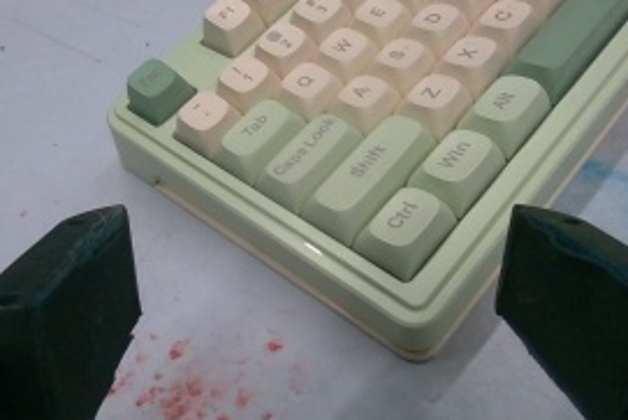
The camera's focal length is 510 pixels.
Input: Right or left? Which way must the green space bar be moved for it to appear horizontally centred in the photo?
Output: Left
Input: From the camera's view, to reach the Ctrl key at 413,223, which way must the green space bar travel horizontally?
Output: Left
Input: In camera terms, the target is the Ctrl key at 413,223: what left/right, up/down and forward/back move should the keyboard at 351,119 make to get there? Use mm.
Output: 13 millimetres right, 34 millimetres down, 24 millimetres back
Input: Quick check: is the Ctrl key narrow enough for fingers that open to 29 millimetres? True or false?
Output: True
Input: Which direction in the image, down or up, should the green space bar be moved toward the Ctrl key?
Output: Down
